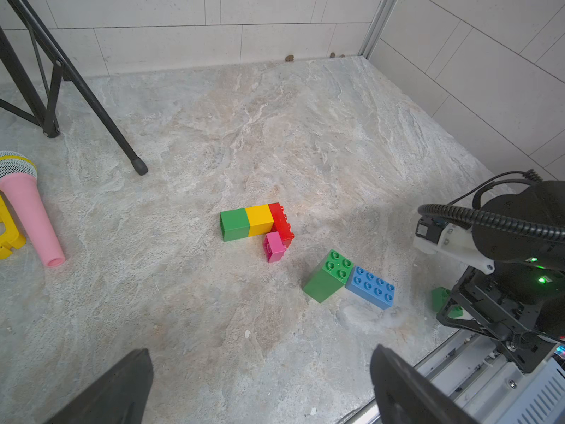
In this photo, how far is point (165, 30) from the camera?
51.8 cm

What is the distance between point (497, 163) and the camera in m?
0.652

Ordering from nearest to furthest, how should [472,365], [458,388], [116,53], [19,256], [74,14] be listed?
[19,256], [458,388], [472,365], [74,14], [116,53]

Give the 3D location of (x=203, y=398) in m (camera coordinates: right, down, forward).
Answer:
(-0.086, 0.190, 0.242)

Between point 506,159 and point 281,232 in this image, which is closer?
point 281,232

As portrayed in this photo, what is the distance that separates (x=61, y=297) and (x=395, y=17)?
99.1cm

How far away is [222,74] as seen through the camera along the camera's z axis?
1.910ft

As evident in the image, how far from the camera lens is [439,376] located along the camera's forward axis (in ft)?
1.046

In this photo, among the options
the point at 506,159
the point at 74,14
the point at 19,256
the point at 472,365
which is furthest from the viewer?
the point at 506,159

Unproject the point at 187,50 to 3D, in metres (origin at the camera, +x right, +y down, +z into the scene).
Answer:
(-0.231, -0.361, 0.566)

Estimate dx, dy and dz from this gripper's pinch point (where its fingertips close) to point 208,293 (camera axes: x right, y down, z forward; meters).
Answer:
(-0.091, 0.046, 0.209)

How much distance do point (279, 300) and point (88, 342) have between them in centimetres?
22.8

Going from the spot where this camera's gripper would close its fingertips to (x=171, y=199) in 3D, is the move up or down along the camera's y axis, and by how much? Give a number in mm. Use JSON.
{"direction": "up", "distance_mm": 73}

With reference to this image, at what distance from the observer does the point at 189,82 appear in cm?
53.7

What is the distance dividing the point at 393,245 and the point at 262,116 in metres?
0.360

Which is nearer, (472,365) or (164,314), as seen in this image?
(164,314)

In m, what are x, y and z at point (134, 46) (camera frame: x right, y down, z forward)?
(-0.327, -0.339, 0.506)

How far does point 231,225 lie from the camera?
33.4cm

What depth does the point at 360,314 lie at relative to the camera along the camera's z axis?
0.337 metres

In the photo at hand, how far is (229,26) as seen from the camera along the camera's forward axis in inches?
22.91

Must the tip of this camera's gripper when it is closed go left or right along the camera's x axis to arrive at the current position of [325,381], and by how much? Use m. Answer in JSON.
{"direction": "right", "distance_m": 0.059}

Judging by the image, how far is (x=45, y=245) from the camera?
0.875 ft

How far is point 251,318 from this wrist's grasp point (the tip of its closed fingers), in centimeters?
22.1

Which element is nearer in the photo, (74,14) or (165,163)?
(165,163)

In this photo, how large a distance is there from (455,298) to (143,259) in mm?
409

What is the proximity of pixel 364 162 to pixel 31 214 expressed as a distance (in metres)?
0.557

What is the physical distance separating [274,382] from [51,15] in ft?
2.242
